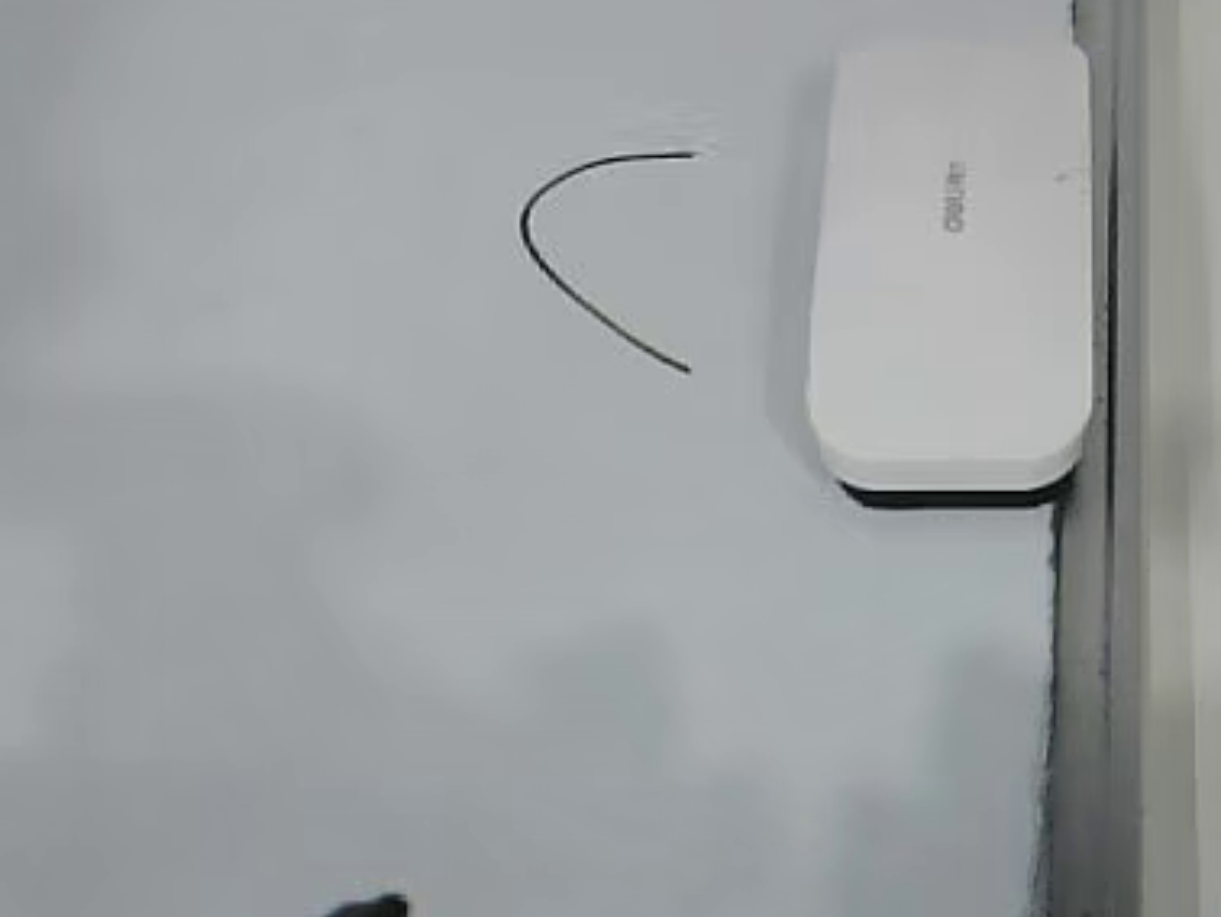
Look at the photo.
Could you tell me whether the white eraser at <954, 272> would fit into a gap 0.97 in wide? no
